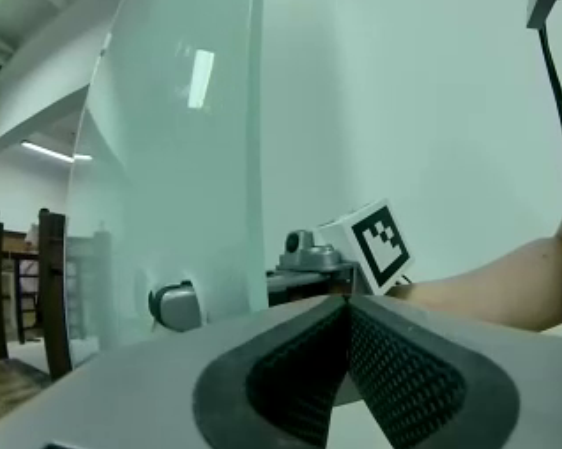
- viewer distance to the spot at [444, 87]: 61.9 centimeters
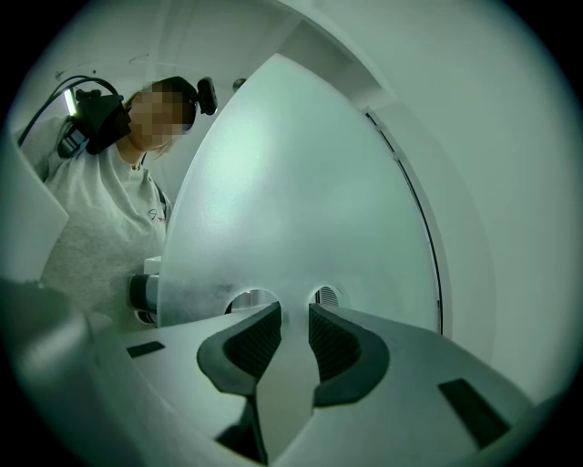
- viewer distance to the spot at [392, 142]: 64.1 centimeters
